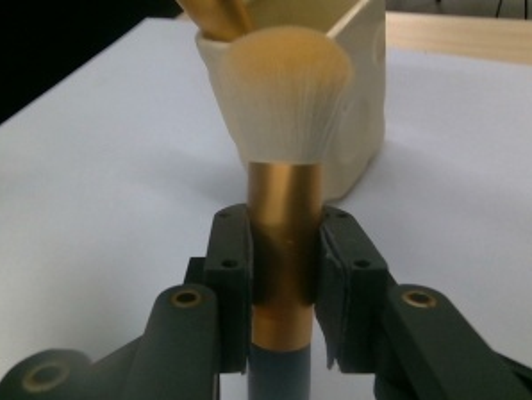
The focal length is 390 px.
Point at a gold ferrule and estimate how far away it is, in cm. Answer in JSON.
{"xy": [282, 183], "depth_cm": 7.9}
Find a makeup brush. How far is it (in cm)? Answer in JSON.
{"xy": [282, 66], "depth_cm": 7.4}
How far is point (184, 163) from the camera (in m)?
0.319
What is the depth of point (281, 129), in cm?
7.7
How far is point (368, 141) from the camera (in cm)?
23.9
